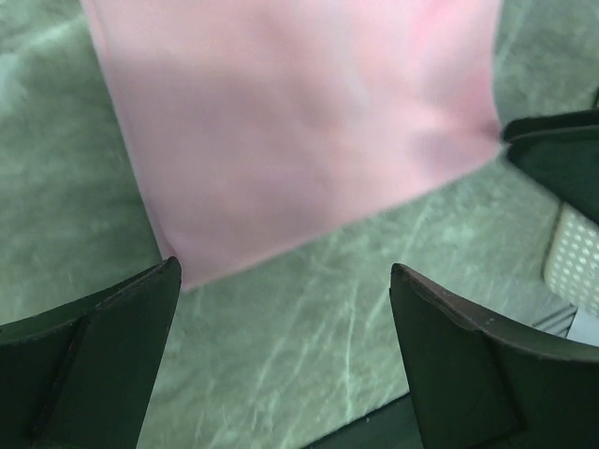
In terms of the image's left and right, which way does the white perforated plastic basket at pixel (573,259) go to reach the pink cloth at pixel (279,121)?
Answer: left
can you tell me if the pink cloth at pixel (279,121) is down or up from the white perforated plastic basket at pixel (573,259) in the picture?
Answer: up
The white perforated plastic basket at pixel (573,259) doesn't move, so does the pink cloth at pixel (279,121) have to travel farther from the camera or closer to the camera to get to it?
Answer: farther
